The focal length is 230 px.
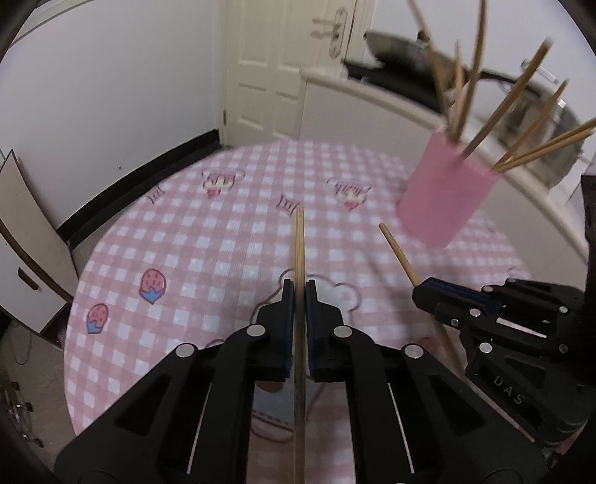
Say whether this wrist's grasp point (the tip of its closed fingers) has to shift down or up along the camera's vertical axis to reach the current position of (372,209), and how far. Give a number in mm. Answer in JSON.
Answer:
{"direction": "up", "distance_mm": 58}

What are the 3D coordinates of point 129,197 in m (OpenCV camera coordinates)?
(-1.074, -0.204, 1.157)

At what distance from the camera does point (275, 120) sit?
122.1 centimetres

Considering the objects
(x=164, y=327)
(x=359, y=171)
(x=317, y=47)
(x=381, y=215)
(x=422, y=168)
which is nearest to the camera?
(x=164, y=327)

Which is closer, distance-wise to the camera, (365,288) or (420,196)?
(365,288)

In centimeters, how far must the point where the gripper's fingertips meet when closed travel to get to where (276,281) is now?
5.4

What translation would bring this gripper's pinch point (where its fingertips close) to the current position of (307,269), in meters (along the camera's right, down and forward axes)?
(0.006, -0.002, 0.061)

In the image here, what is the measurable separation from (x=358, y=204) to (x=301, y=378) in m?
0.196

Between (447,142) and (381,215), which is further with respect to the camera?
(381,215)

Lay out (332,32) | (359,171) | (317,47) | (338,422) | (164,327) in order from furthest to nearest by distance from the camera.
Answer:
(317,47) > (332,32) > (359,171) > (164,327) > (338,422)

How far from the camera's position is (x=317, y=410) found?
0.386ft

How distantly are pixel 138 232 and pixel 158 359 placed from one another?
12.8cm

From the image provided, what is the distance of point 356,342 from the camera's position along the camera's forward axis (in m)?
0.072

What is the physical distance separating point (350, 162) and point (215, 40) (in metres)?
1.458

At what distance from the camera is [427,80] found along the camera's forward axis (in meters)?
0.419

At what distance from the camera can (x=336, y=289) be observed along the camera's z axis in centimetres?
18.2

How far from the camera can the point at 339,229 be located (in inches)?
8.86

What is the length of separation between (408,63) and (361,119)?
206 millimetres

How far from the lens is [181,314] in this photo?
0.491ft

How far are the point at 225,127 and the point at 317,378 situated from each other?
173.4 centimetres

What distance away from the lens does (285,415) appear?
114 mm

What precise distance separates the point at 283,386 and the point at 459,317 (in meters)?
0.118

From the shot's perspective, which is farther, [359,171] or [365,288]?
[359,171]

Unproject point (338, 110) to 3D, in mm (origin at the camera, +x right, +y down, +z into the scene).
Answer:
(88, -273, 471)

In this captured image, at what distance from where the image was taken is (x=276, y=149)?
0.310m

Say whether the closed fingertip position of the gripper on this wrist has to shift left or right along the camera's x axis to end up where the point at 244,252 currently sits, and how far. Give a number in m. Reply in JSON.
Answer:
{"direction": "left", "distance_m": 0.047}

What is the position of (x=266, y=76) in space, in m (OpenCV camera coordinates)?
(-0.184, -0.840, 1.058)
